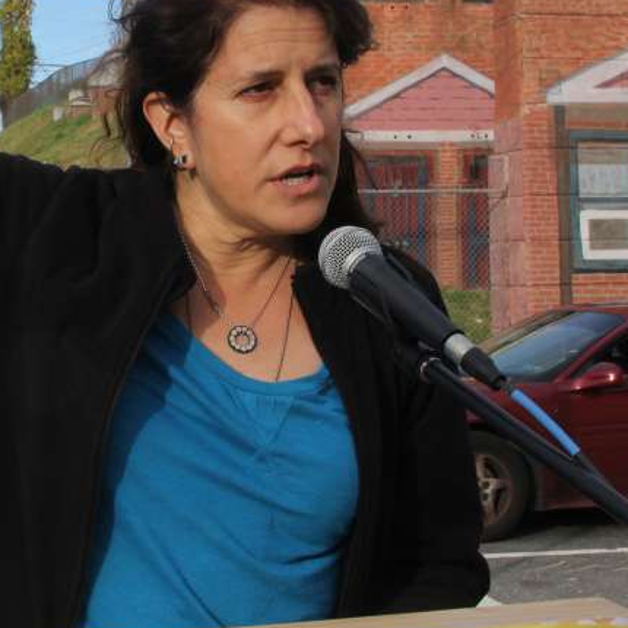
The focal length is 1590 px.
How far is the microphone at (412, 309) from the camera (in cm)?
204.9
